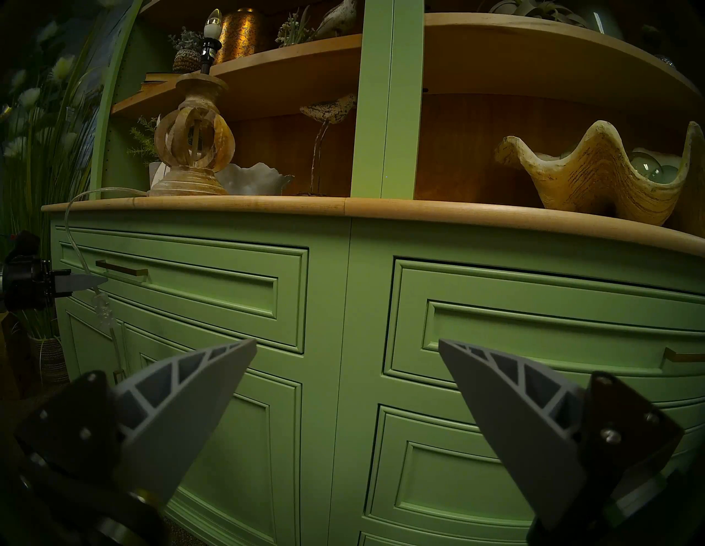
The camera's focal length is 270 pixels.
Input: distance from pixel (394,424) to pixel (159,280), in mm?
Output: 427
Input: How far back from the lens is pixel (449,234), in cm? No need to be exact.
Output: 27
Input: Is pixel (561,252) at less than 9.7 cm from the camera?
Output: no
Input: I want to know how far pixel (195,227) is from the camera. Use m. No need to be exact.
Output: 0.38
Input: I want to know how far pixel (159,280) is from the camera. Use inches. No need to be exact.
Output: 17
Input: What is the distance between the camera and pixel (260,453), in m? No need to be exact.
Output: 0.39
